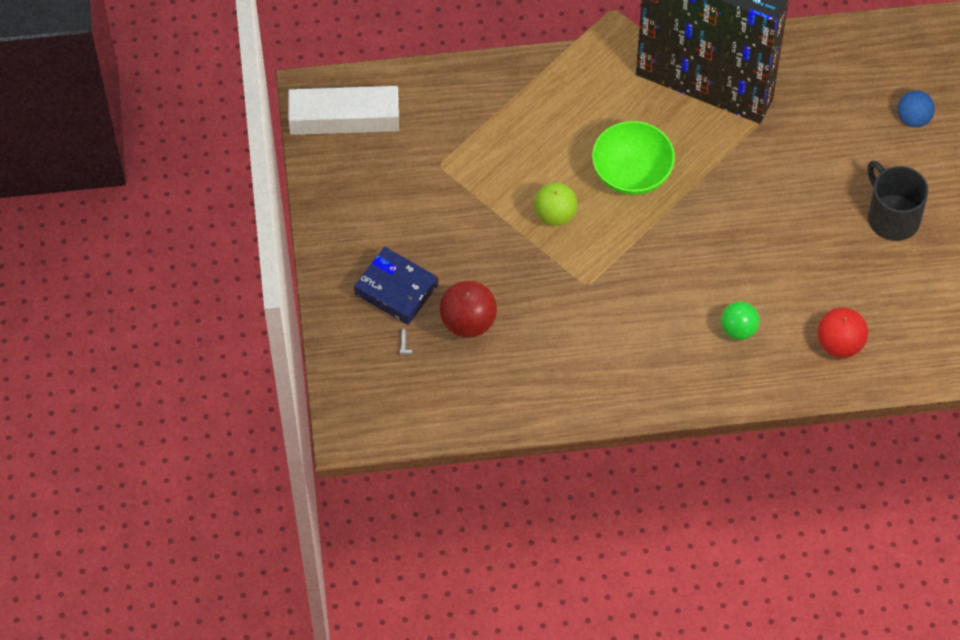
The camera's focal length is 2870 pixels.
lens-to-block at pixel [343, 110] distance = 4.36 m.
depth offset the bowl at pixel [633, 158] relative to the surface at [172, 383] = -0.89 m.
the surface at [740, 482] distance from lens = 5.15 m.
